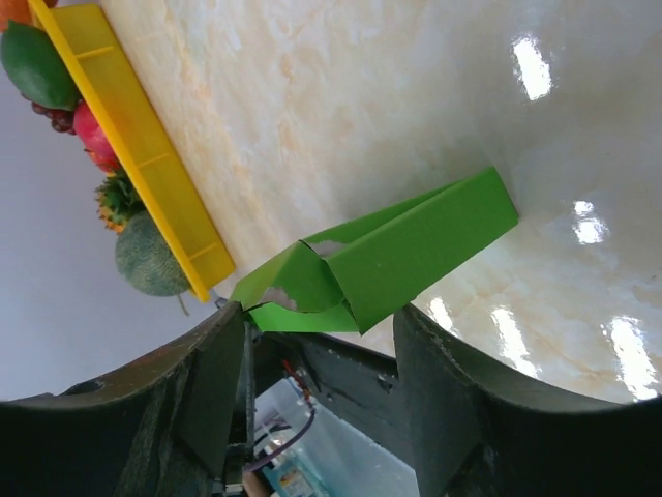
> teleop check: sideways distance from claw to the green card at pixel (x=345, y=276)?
Right 0.8cm
